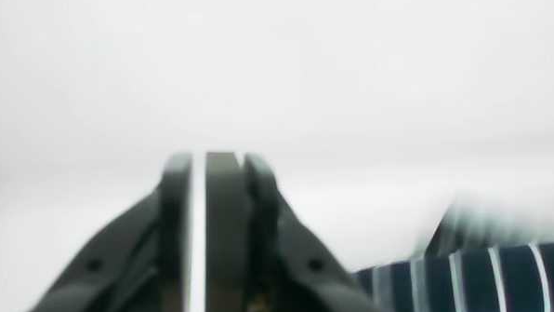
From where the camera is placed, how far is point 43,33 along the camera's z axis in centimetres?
51.8

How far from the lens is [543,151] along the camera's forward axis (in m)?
0.644

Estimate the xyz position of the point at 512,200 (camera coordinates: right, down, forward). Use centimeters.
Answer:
(25.6, 5.2, 59.0)

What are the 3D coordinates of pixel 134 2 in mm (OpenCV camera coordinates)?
(-143, -151, 507)

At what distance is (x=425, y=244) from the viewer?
55.0cm

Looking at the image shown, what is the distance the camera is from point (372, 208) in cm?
58.8

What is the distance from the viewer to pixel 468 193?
59.8cm

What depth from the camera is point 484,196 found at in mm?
595

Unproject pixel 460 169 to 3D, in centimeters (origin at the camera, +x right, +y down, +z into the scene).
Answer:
(21.2, 1.9, 62.6)

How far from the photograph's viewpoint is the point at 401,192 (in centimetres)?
60.4

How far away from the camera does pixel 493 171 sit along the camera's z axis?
0.622 meters

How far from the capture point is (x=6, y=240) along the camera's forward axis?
56.3 centimetres
